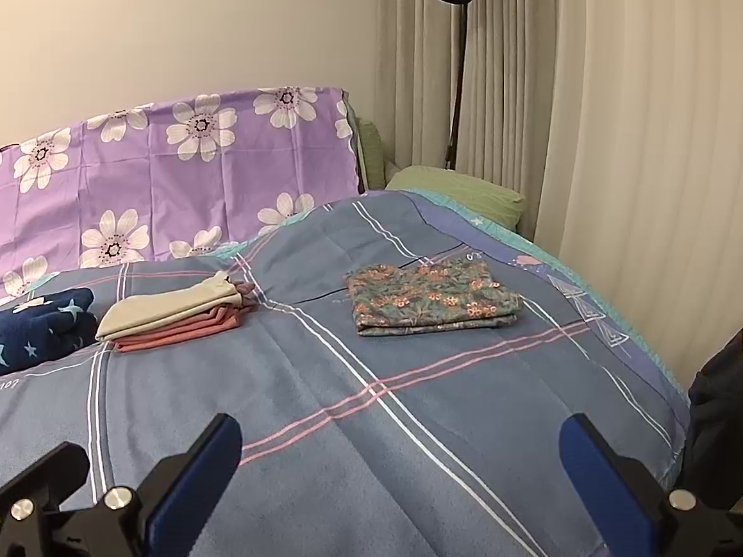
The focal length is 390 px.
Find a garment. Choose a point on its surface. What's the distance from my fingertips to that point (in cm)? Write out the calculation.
Where the fingertips would meet: at (403, 410), depth ≈ 12.9 cm
Garment: at (434, 299), depth ≈ 52.8 cm
Ahead = object depth - fingertip depth = 52.8 - 12.9 = 39.9 cm
Right of the fingertips ≈ 4.5 cm
Down from the fingertips ≈ -4.1 cm
Straight-line distance = √(ahead² + right² + down²) = √(39.9² + 4.5² + (-4.1)²) = 40.4 cm
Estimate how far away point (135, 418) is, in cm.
34.4
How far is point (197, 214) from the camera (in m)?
1.079
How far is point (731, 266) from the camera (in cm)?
67.1
